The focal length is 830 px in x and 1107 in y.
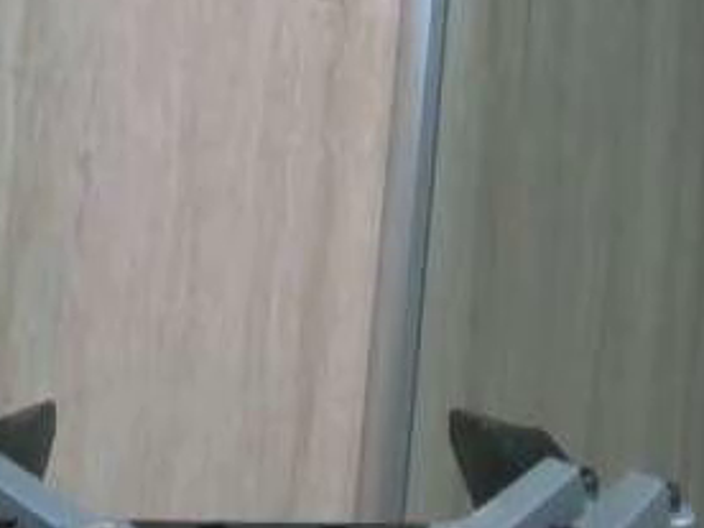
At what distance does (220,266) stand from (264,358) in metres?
0.082

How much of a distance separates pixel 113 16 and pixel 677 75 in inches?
18.40

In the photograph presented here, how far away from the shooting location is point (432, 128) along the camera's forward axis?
865 mm

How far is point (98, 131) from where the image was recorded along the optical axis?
67.4 cm

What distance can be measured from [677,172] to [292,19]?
1.129 ft

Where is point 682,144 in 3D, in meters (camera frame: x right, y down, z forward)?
(0.260, -0.075, 0.712)

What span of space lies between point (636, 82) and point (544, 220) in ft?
0.395

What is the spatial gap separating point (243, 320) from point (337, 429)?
0.459 feet

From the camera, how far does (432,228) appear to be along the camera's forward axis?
0.866m

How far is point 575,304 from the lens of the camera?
769mm

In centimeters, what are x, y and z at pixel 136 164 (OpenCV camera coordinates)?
(-18.7, -6.5, 69.7)

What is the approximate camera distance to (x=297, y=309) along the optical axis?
0.808 metres

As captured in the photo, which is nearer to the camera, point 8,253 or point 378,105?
point 8,253

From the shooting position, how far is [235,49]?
751mm

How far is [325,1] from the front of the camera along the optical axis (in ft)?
2.652

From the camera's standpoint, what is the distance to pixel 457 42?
2.834ft

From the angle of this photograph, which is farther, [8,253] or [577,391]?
[577,391]

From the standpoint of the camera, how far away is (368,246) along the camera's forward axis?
0.859m

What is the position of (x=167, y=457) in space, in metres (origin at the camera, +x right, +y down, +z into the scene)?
(-0.165, 0.128, 0.732)

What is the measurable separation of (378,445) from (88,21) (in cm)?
42.9
